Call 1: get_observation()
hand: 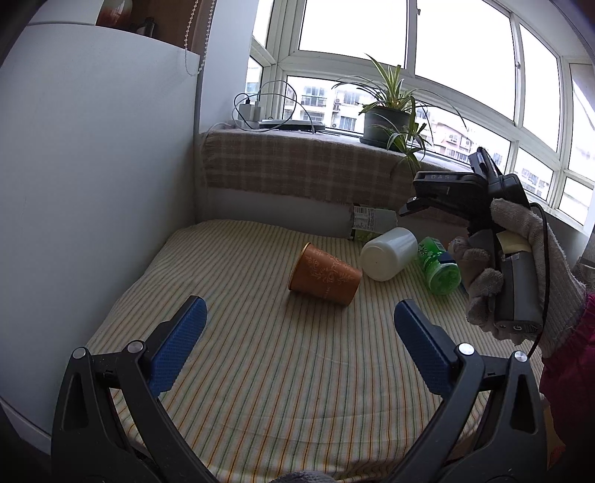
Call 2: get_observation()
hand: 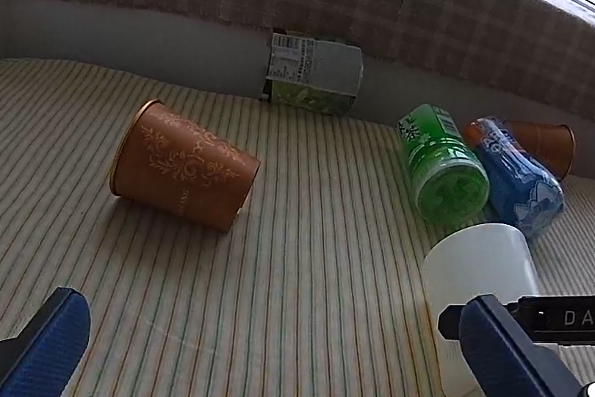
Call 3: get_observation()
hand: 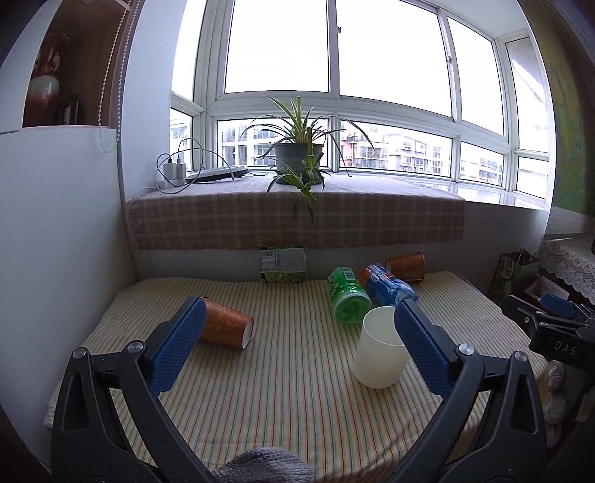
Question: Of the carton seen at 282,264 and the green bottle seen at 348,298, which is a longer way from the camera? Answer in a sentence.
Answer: From the camera's viewpoint, the farther of the carton seen at 282,264 and the green bottle seen at 348,298 is the carton.

